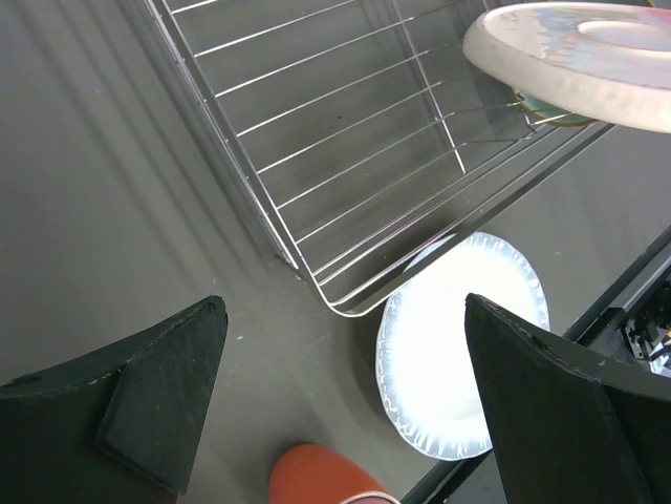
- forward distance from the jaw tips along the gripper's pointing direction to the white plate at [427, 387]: 7.1 cm
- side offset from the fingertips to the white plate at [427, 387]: right: 8.0 cm
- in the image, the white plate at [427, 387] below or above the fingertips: below
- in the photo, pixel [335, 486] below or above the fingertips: below
